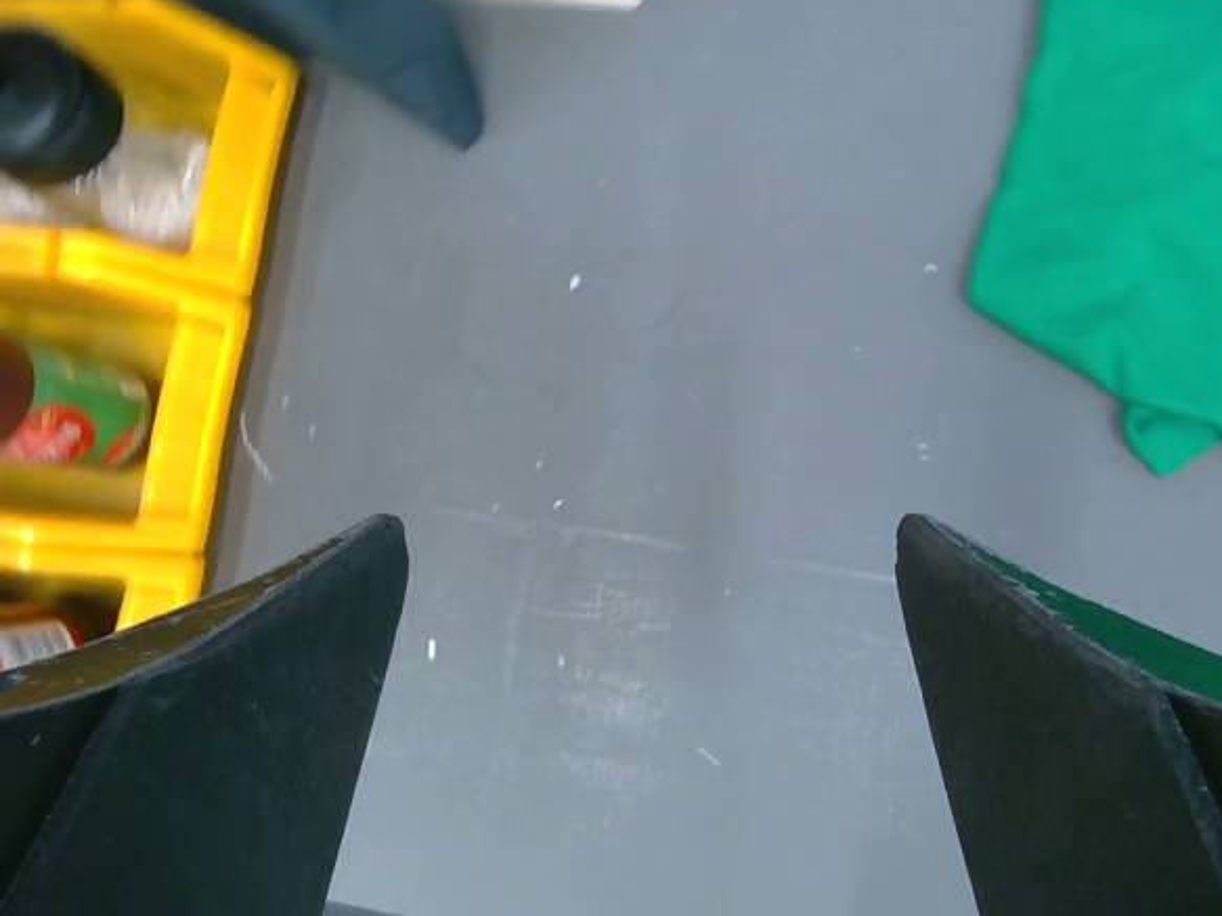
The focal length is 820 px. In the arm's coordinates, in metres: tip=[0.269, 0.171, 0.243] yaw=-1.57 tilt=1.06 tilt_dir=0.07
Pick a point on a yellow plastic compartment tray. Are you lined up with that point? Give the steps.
Yellow plastic compartment tray: pixel (189, 72)
Going straight down, the gripper lands at: (712, 558)
Error right in the image ≈ -0.253 m
Error up in the image ≈ 0.232 m
Image right, in the arm's axes = (cos(yaw), sin(yaw)) = (cos(-1.57), sin(-1.57)) = (0.001, -1.000)
Image up, in the arm's axes = (-sin(yaw), cos(yaw)) = (1.000, 0.001)
Move = error right × image right + error up × image up = -0.253 × (0.001, -1.000) + 0.232 × (1.000, 0.001) = (0.232, 0.253) m
Target = tip + move = (0.269, 0.171) + (0.232, 0.253) = (0.501, 0.424) m
Length of the move = √(0.232² + 0.253²) = 0.343 m
Lined up (within 0.02 m)? 0.343 ≥ 0.02, so no
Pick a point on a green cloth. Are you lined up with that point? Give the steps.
Green cloth: pixel (1162, 244)
Going straight down, the gripper lands at: (712, 558)
Error right in the image ≈ 0.197 m
Error up in the image ≈ 0.134 m
Image right, in the arm's axes = (cos(yaw), sin(yaw)) = (cos(-1.57), sin(-1.57)) = (0.001, -1.000)
Image up, in the arm's axes = (-sin(yaw), cos(yaw)) = (1.000, 0.001)
Move = error right × image right + error up × image up = 0.197 × (0.001, -1.000) + 0.134 × (1.000, 0.001) = (0.134, -0.197) m
Target = tip + move = (0.269, 0.171) + (0.134, -0.197) = (0.403, -0.026) m
Length of the move = √(0.134² + (-0.197)²) = 0.238 m
Lined up (within 0.02 m)? 0.238 ≥ 0.02, so no
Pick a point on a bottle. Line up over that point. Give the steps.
Bottle: pixel (72, 411)
Going straight down, the gripper lands at: (712, 558)
Error right in the image ≈ -0.272 m
Error up in the image ≈ 0.059 m
Image right, in the arm's axes = (cos(yaw), sin(yaw)) = (cos(-1.57), sin(-1.57)) = (0.001, -1.000)
Image up, in the arm's axes = (-sin(yaw), cos(yaw)) = (1.000, 0.001)
Move = error right × image right + error up × image up = -0.272 × (0.001, -1.000) + 0.059 × (1.000, 0.001) = (0.059, 0.272) m
Target = tip + move = (0.269, 0.171) + (0.059, 0.272) = (0.328, 0.443) m
Length of the move = √(0.059² + 0.272²) = 0.278 m
Lined up before moving (within 0.02 m)? 0.278 ≥ 0.02, so no
